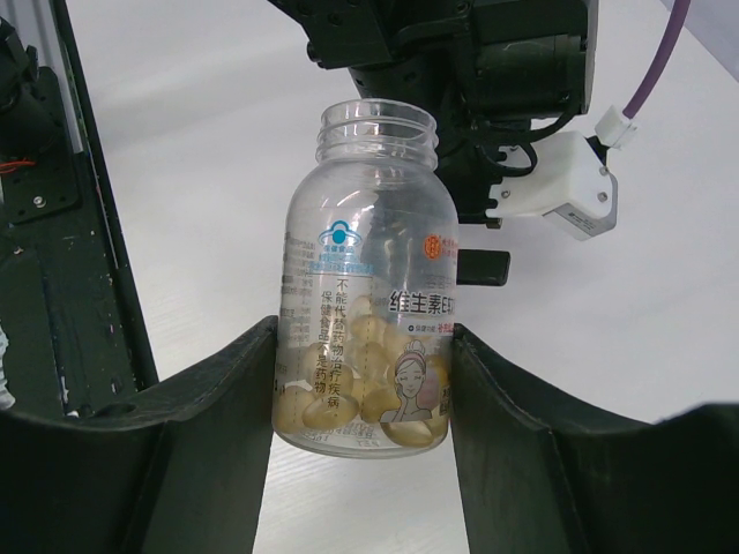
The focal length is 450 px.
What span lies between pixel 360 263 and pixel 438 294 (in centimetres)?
2.2

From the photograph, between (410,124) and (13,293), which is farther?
(13,293)

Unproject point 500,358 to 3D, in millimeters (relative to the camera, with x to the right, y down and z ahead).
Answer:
(31, 19, 107)

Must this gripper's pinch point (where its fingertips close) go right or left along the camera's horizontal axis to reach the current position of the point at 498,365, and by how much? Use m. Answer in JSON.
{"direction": "right", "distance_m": 0.031}

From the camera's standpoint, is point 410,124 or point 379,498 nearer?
point 410,124

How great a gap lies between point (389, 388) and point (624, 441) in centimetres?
7.0

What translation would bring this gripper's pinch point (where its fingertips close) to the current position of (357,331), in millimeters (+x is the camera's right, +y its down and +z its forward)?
(-1, -4, -38)

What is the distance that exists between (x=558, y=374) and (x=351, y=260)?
0.340 metres

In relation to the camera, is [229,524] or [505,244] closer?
[229,524]

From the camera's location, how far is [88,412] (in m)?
0.379

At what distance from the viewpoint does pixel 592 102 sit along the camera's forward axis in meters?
0.512

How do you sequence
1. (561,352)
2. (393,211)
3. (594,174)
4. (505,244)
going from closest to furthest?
(393,211), (594,174), (561,352), (505,244)

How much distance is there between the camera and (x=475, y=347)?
115 mm

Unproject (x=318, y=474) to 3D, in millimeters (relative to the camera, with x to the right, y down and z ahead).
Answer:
(-43, 160, 364)

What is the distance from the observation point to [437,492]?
0.359 m

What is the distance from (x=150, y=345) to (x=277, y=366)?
13.04 inches

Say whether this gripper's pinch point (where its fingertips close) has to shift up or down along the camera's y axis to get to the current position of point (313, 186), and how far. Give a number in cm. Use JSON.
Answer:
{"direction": "up", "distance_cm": 4.2}

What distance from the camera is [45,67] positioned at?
513 mm

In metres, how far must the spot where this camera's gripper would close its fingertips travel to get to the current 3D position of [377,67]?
0.134

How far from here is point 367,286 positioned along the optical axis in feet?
0.367

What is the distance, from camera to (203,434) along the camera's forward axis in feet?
0.265

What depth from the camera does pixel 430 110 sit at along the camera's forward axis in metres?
0.236

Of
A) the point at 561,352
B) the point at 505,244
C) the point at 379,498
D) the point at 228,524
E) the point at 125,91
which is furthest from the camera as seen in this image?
the point at 125,91

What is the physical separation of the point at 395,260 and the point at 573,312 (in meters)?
0.354

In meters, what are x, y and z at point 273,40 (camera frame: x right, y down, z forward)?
(-0.119, -0.286, 0.544)

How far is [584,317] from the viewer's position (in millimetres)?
413

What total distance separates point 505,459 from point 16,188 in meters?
0.550
